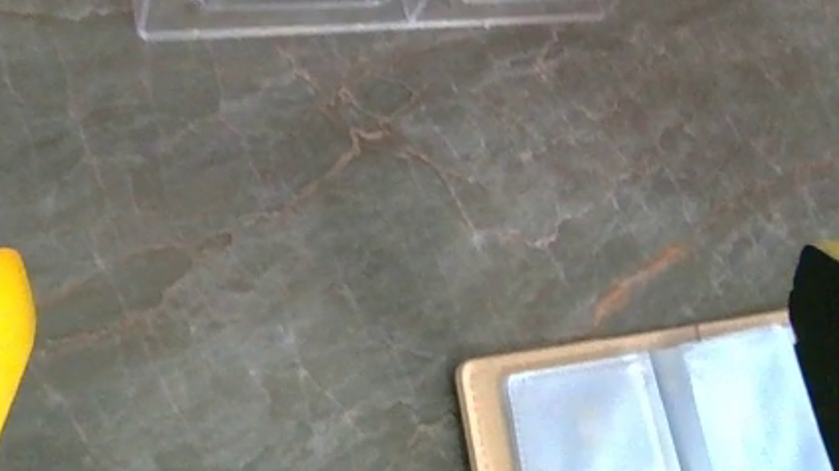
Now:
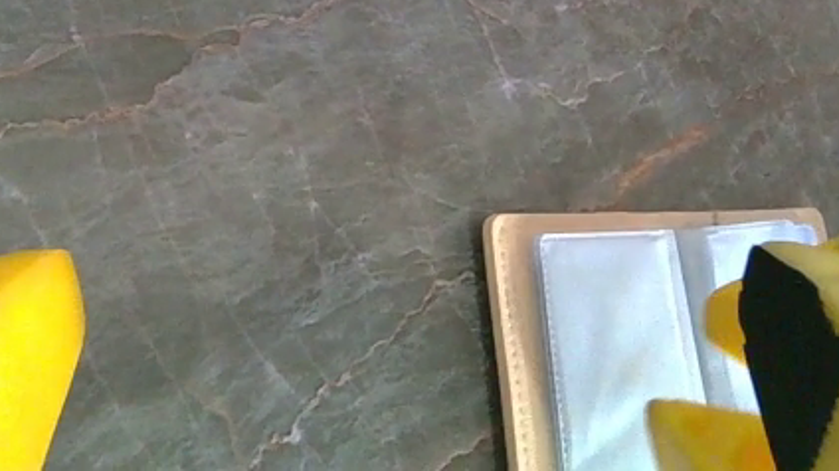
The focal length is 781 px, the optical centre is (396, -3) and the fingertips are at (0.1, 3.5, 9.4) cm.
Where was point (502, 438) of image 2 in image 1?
out of view
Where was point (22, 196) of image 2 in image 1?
[64, 400]
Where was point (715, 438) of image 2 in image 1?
out of view
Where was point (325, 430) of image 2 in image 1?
out of view
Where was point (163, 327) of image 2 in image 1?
out of view
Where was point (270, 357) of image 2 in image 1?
out of view
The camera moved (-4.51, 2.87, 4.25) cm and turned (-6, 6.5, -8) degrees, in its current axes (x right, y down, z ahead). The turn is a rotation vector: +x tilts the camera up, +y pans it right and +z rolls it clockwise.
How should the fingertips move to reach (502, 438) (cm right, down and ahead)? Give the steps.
Same point in image 1: out of view, so can't triangulate
Depth by eye ≈ 18.8 cm
Right of the camera = (x − centre x) × depth ÷ focal length = (502 − 396) × 18.8 ÷ 781 = 2.6 cm
Down from the camera = (y − centre y) × depth ÷ focal length = (438 − (-3)) × 18.8 ÷ 781 = 10.6 cm
Offset = (right, down, depth) − fingertips = (2.6, 10.6, 18.8) − (0.1, 3.5, 9.4) = (2.5, 7.1, 9.4) cm
Between the fingers? no
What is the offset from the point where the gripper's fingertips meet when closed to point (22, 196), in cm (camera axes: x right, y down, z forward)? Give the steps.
Same point in image 1: (64, 400)
Lens distortion: small
Corrected for the turn = (64, 400) rotated by (6, -6.5, 8) degrees = (-77, 266)
Disparity in x = -77 − 22 = -99 px
Pixels from centre = -77 − 396 = -473 px
Depth = (focal length × move right − pixels from centre × move ahead) ÷ disparity = (781 × (-4.51) − (-473) × 4.25) ÷ (-99) = (-3522.31 − (-2010.25)) ÷ (-99) = -1512.06 ÷ (-99) = 15.3 cm
Right of the camera = (x − centre x) × depth ÷ focal length = (22 − 396) × 15.3 ÷ 781 = -7.3 cm
Down from the camera = (y − centre y) × depth ÷ focal length = (196 − (-3)) × 15.3 ÷ 781 = 3.9 cm
Offset = (right, down, depth) − fingertips = (-7.3, 3.9, 15.3) − (0.1, 3.5, 9.4) = (-7.4, 0.4, 5.9) cm
Between the fingers? no
